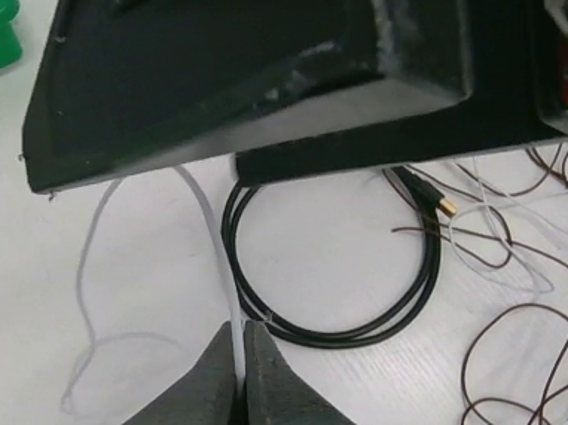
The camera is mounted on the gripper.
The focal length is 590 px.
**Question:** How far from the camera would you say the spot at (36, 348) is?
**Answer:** 0.361 meters

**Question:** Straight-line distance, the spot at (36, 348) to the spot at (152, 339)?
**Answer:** 0.075 meters

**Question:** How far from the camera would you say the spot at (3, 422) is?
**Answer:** 0.339 meters

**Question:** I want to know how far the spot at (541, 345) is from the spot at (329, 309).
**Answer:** 0.141 meters

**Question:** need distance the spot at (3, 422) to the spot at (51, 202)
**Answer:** 0.153 meters

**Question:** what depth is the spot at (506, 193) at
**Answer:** 0.431 meters

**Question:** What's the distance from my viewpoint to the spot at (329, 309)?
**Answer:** 0.385 meters

